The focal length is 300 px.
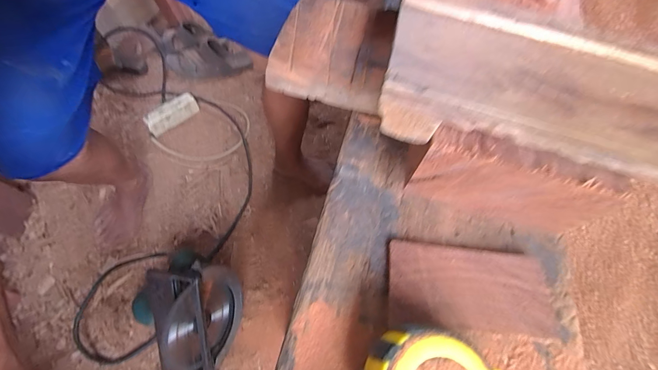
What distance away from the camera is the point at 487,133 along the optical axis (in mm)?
148

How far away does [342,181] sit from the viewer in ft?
0.77

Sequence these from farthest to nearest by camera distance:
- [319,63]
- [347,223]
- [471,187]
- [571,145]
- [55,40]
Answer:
[55,40]
[319,63]
[347,223]
[471,187]
[571,145]

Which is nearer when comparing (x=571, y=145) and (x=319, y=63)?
(x=571, y=145)

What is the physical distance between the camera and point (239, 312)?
2.201 feet

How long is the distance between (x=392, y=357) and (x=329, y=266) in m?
0.07

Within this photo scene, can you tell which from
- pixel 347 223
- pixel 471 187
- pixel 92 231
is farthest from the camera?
pixel 92 231

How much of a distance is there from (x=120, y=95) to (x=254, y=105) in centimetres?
42.7

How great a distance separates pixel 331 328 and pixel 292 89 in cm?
19.0

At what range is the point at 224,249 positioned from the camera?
2.614ft

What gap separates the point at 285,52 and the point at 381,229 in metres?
0.17

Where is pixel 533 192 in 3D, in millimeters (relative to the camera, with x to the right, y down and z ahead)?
(113, 4, 165)

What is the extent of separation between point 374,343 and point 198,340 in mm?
525

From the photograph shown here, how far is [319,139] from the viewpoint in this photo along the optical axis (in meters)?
1.01

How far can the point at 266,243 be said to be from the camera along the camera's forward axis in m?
0.83

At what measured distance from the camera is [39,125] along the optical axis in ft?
1.34

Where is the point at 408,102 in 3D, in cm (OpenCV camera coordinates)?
(3.9, -4.1, 14.9)

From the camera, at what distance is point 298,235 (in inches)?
32.65

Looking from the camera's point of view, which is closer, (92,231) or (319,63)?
(319,63)

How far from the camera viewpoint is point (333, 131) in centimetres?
103.3

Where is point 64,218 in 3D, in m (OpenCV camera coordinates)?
(-0.700, 0.090, 0.793)

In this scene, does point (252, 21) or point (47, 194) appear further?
point (47, 194)

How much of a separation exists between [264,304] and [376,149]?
584 millimetres
